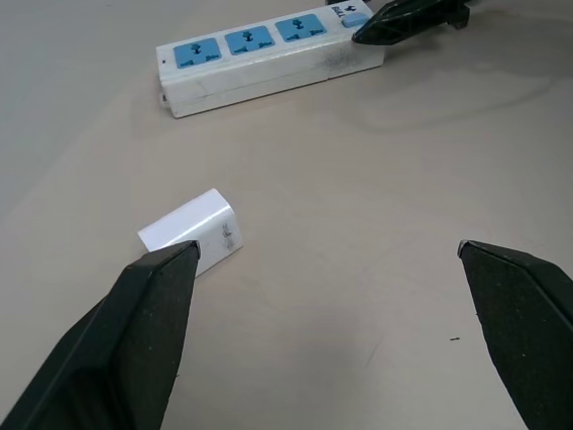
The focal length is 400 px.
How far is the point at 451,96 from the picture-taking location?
27.7 cm

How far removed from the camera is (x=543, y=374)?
69mm

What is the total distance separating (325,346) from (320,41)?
0.702 ft

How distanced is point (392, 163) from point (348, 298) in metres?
0.097

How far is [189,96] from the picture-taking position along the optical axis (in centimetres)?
28.4

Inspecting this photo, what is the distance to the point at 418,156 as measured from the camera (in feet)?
0.807

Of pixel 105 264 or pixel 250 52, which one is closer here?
pixel 105 264

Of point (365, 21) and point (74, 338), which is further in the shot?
point (365, 21)

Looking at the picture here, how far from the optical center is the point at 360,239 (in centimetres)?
21.2

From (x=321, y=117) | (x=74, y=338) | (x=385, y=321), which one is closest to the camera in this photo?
(x=74, y=338)

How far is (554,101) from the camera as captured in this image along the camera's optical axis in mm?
263

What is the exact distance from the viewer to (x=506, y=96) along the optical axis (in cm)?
27.2

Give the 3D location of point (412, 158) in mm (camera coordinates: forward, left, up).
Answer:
(245, -77, 35)

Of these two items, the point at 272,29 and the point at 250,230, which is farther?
the point at 272,29

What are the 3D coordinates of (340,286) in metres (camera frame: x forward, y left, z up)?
(0.195, -0.027, -0.035)

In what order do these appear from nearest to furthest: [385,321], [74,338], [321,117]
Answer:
[74,338] → [385,321] → [321,117]

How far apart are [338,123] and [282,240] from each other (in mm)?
102

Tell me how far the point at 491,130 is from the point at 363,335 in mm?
164

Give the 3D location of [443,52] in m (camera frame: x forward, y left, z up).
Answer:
(0.311, -0.123, 0.127)

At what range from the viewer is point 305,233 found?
217 mm

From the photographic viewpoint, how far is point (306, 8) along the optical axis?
367mm

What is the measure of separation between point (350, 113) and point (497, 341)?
0.709 ft

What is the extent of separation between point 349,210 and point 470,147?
3.57 inches
